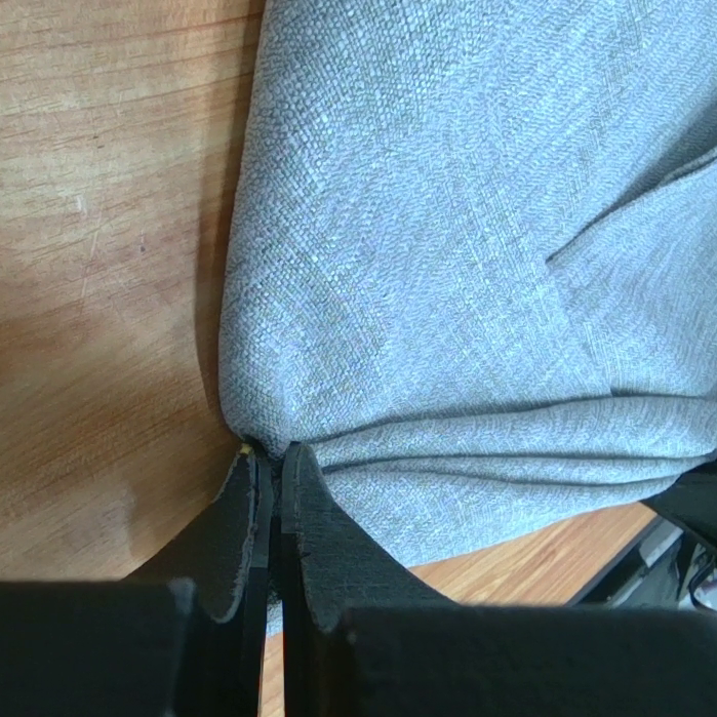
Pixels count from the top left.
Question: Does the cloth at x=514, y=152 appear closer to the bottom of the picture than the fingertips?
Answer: no

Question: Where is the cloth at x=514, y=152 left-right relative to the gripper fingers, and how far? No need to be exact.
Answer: right: 58 mm

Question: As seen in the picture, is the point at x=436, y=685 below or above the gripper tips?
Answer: below

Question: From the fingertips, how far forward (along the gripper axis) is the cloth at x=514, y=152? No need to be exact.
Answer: ~66 mm

